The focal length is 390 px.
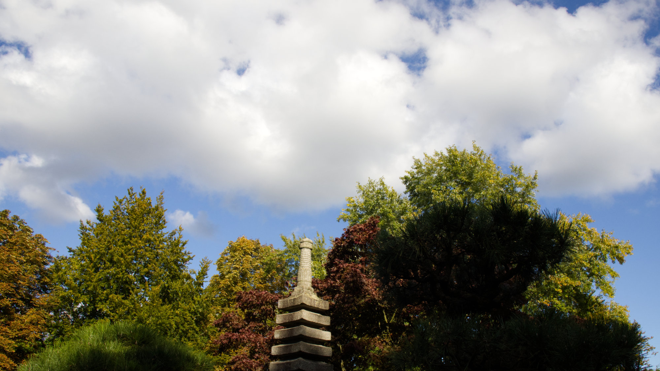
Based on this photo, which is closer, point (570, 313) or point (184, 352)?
point (184, 352)

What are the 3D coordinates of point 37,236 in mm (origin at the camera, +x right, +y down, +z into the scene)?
(-19788, 3464, 26406)

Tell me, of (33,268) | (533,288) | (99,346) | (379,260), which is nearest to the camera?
(99,346)

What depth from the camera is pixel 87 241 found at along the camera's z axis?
2109cm

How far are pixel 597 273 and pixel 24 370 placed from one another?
24375 mm

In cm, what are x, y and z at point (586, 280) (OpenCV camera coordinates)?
(1339, 494, 2034)

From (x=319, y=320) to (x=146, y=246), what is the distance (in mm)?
13839

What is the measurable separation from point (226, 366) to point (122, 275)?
724 cm

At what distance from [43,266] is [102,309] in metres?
9.37

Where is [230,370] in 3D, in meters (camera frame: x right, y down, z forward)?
(-4.46, 8.29, 17.42)

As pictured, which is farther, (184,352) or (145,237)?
(145,237)

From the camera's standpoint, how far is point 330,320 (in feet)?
51.8

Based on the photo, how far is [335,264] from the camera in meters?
17.1

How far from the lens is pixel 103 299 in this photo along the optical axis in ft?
64.4

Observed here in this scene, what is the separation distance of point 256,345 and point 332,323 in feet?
11.6

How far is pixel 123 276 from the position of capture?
20172 mm

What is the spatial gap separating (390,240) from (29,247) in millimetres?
24889

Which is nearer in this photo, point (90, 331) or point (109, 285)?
point (90, 331)

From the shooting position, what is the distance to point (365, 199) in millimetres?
26781

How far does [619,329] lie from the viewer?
6551 millimetres

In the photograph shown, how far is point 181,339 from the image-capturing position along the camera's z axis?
1928cm

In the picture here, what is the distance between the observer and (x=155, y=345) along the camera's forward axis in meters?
8.16

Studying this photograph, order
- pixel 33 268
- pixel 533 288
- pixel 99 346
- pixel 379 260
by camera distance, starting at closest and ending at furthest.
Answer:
pixel 99 346, pixel 379 260, pixel 533 288, pixel 33 268
